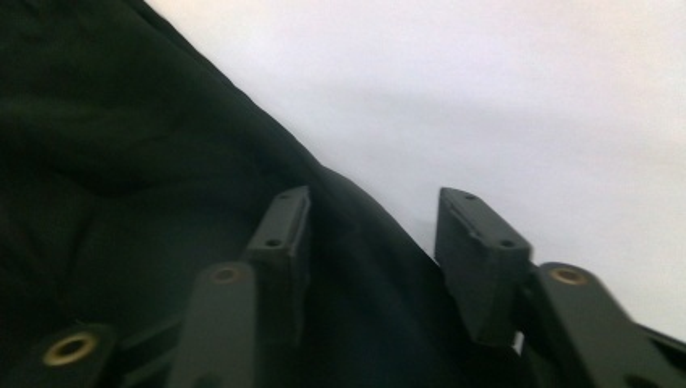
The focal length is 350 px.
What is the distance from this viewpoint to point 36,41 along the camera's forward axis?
0.177 m

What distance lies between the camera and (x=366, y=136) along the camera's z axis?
0.489 feet

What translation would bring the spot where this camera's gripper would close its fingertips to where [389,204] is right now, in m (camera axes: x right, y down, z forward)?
(0.010, -0.002, 0.031)

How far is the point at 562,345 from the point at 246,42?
0.173m

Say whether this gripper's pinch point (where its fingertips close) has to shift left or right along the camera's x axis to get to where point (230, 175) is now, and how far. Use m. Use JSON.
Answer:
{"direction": "left", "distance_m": 0.053}

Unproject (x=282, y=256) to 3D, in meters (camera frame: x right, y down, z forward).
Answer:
(-0.012, 0.013, 0.071)

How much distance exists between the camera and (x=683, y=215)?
118 mm

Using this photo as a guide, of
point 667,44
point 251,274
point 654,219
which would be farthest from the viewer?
point 667,44

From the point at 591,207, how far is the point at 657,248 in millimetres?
23

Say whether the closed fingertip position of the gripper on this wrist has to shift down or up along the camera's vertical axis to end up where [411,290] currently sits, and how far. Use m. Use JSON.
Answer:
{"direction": "down", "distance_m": 0.022}

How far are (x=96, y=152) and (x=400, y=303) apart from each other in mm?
138

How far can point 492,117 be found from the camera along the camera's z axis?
5.50 inches

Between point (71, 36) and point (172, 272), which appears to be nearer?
point (172, 272)

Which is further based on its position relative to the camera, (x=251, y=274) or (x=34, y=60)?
(x=34, y=60)

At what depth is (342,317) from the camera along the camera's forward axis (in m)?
0.107

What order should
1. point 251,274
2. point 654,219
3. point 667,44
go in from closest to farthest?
point 251,274 → point 654,219 → point 667,44

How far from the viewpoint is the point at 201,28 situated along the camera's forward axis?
0.179 meters

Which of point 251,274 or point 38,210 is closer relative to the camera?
point 251,274

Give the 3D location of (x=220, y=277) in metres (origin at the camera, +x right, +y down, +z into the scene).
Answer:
(-0.023, 0.016, 0.067)

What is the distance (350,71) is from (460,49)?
0.163 ft

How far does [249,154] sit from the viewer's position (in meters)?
0.142

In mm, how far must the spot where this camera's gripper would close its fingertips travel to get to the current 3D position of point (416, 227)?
30

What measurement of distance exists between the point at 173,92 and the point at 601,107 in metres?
0.180

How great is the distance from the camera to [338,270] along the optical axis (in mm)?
115

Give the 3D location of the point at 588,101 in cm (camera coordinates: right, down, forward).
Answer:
(9.8, -3.7, 13.9)

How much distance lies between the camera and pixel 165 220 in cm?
13.5

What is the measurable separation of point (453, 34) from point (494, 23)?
2.1 cm
